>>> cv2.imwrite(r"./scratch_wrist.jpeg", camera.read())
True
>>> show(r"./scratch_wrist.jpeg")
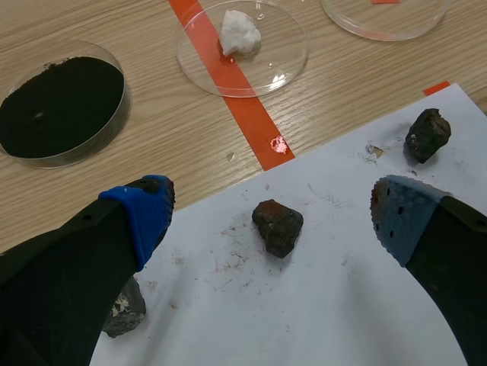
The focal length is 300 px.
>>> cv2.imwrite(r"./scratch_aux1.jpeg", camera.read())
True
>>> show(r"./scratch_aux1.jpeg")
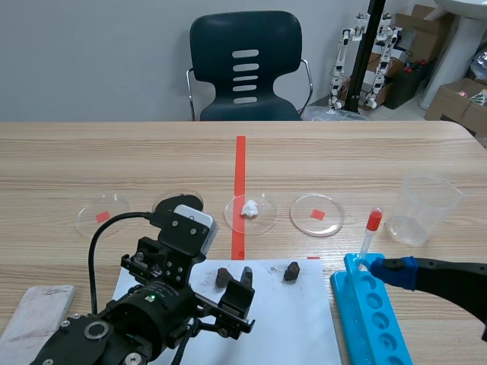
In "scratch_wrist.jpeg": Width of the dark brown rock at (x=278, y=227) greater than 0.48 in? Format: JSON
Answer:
{"estimate": true}
